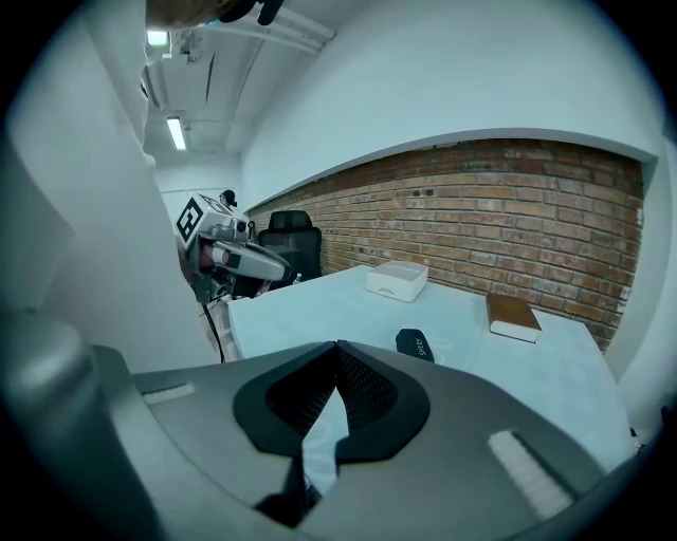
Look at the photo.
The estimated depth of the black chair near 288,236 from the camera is 122.9 cm.
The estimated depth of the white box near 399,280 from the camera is 56.3 cm.
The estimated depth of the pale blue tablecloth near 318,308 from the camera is 54.5 cm.
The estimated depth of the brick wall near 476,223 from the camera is 56.6 cm.
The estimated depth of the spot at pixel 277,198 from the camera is 213.4 cm.
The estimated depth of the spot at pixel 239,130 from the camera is 241.6 cm.
